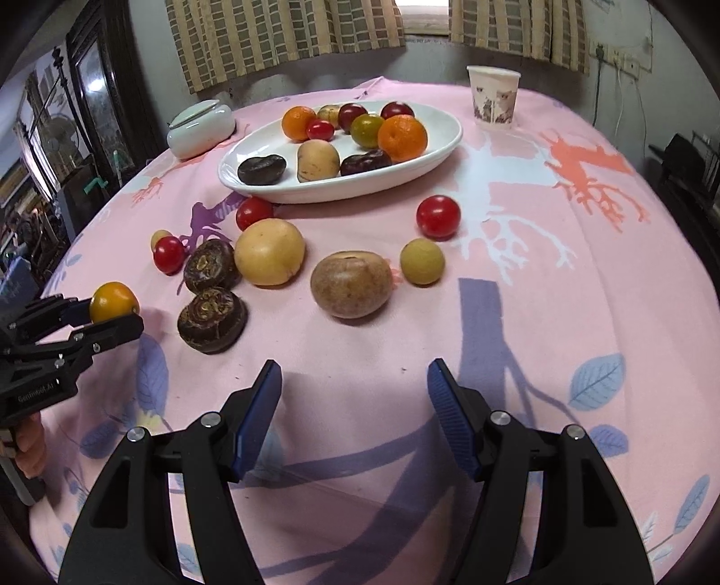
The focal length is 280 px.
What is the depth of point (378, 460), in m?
0.10
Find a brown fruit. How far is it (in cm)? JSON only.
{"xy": [351, 285], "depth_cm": 12.6}
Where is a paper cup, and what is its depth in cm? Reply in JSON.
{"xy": [493, 86], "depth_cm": 23.2}
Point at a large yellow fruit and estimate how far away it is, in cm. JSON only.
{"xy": [271, 248], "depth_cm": 15.5}
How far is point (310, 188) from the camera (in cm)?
17.4
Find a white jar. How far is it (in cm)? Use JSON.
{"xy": [201, 127], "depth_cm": 36.1}
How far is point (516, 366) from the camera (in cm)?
11.4
